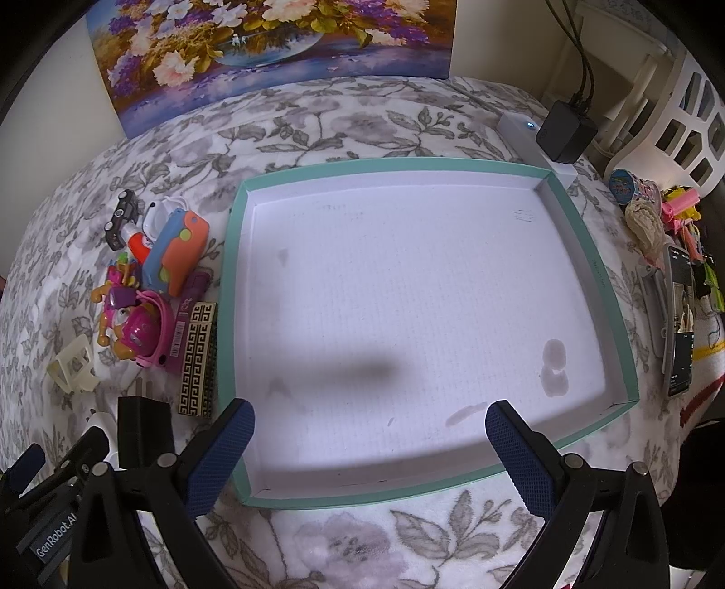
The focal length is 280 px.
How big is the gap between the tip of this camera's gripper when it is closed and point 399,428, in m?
0.047

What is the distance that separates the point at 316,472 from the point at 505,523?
5.38 inches

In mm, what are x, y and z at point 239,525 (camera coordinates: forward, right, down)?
(136, -87, 140)

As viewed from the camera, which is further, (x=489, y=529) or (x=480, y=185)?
(x=480, y=185)

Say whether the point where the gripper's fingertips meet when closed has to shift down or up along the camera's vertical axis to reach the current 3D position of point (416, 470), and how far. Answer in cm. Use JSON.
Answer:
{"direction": "down", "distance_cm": 5.7}

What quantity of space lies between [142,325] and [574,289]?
34.2 centimetres

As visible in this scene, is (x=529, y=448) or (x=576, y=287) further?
(x=576, y=287)

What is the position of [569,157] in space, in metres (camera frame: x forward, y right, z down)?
(0.202, 0.218, -0.174)

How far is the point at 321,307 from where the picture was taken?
0.185m

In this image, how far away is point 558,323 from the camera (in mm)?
183

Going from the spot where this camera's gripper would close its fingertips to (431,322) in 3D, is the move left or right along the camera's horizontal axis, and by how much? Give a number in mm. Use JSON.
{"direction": "right", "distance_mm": 42}

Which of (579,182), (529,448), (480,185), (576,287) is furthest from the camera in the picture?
(579,182)

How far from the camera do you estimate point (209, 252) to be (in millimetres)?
203

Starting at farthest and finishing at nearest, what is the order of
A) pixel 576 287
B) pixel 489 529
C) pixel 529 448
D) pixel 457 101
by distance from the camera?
pixel 457 101, pixel 576 287, pixel 489 529, pixel 529 448

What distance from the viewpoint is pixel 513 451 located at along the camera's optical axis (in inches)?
3.12

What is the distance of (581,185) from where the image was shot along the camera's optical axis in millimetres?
245

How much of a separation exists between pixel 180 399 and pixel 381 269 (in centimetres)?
16.8

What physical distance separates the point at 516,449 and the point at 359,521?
11.8cm

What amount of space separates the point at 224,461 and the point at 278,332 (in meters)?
0.111

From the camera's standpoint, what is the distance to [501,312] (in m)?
0.185

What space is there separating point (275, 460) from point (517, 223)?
0.874 ft

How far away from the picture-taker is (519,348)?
0.177 meters

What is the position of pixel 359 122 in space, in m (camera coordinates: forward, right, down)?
(0.259, -0.009, -0.224)

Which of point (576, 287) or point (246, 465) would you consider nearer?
point (246, 465)

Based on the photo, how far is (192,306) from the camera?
176 millimetres

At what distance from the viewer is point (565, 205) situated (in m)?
0.200

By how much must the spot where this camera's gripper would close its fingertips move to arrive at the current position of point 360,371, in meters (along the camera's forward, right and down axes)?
(0.042, -0.006, -0.004)
